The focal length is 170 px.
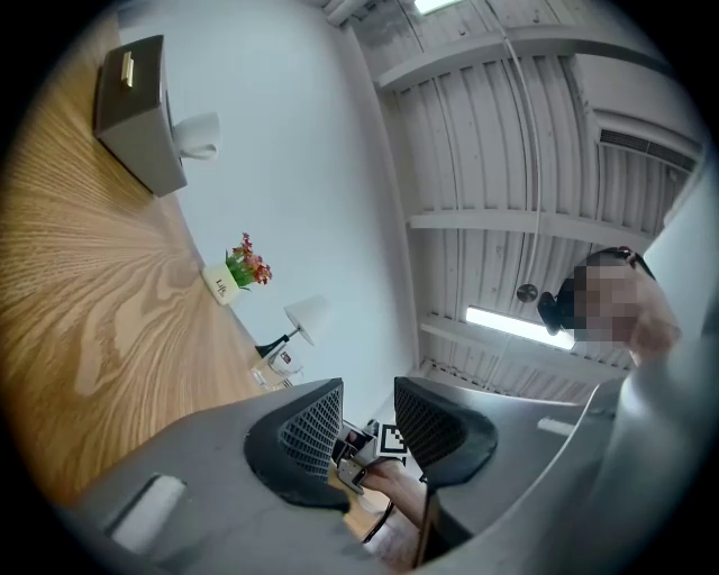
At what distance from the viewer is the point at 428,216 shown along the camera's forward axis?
1.743 meters

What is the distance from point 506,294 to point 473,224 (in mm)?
1046

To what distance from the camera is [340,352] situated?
174.4 cm

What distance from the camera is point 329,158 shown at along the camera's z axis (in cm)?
121.7

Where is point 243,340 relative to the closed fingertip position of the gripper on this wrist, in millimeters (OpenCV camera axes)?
(-384, 112, 347)

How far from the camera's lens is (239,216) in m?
0.911

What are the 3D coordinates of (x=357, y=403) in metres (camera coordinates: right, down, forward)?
(-0.077, 1.647, 2.150)

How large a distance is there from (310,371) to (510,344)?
2.625 metres

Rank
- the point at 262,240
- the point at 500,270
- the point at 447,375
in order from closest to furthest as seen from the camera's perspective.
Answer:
the point at 262,240 → the point at 500,270 → the point at 447,375

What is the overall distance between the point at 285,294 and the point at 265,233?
481 mm

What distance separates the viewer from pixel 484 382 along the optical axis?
264.3 cm

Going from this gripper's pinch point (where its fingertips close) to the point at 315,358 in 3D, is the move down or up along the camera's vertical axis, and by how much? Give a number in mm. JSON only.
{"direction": "down", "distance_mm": 626}

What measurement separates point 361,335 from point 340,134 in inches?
81.31

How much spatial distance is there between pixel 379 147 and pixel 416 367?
11.836 ft

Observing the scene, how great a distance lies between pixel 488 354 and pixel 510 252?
1744 mm

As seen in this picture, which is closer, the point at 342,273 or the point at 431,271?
the point at 342,273

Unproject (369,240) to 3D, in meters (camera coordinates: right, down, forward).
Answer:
(0.060, -0.492, 1.713)

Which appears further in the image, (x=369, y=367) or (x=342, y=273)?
(x=369, y=367)

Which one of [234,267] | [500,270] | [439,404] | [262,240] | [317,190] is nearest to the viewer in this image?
[439,404]

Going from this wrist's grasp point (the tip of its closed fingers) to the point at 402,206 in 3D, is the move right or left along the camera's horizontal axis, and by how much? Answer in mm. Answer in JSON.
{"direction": "right", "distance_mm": 441}

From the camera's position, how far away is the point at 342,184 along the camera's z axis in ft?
4.454

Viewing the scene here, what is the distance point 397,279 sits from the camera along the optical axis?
2173mm

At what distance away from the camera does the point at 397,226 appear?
1.970 metres

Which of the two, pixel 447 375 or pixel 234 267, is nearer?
pixel 234 267

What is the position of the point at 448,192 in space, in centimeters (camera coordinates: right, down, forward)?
(97.6, -109.6, 167.0)

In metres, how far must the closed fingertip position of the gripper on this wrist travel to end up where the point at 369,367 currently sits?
2.277

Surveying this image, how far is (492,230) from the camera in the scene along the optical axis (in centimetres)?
155.4
